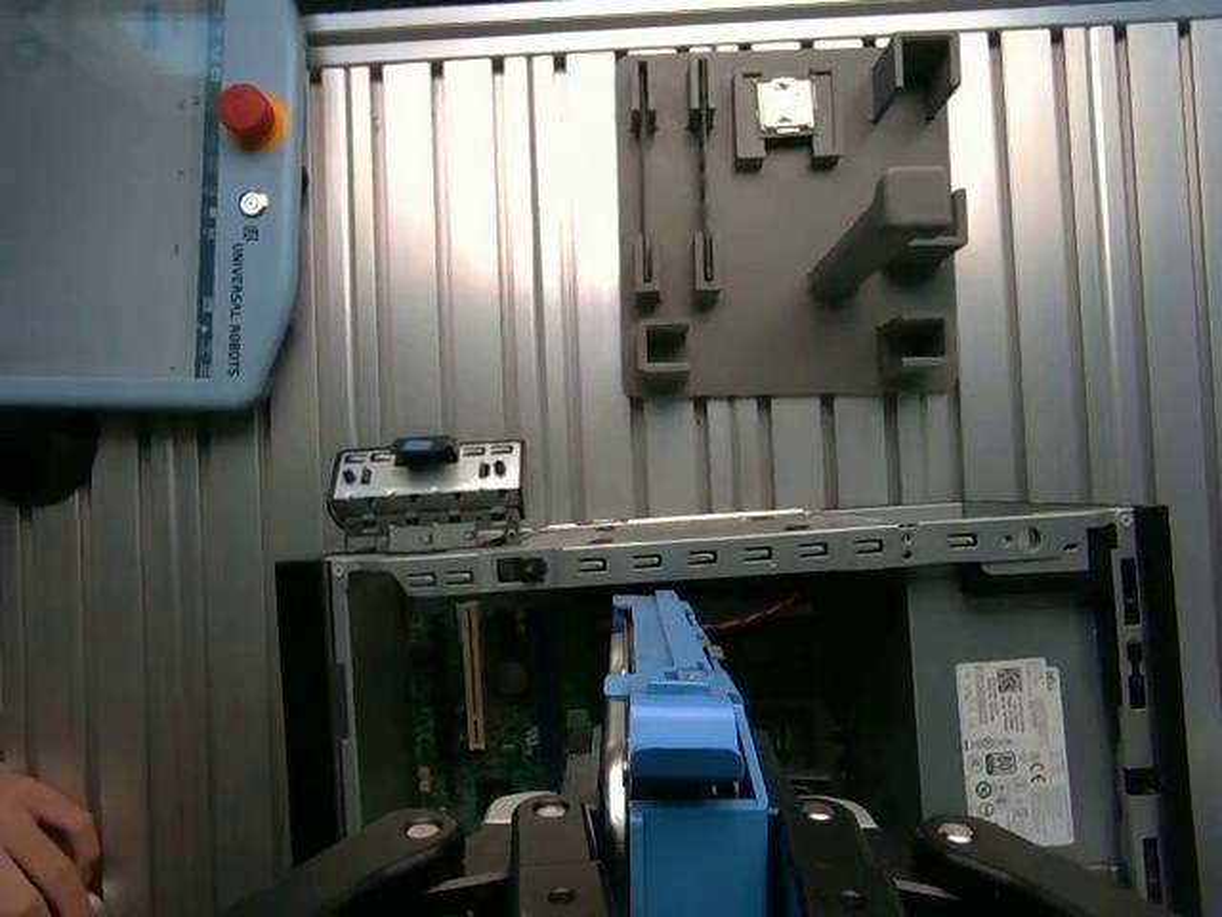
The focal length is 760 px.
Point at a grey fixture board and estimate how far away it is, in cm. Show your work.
Location: (787, 247)
Opposite edges: (788, 51), (796, 393)
Size in pixels = √((796 − 788)² + (393 − 51)²) = 342 px
Real size ≈ 21.6 cm
Depth = focal length × real size ÷ size in pixels = 760 × 21.6 ÷ 342 = 48.0 cm
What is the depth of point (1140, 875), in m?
0.30
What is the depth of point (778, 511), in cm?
46.3
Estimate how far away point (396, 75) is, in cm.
48.7
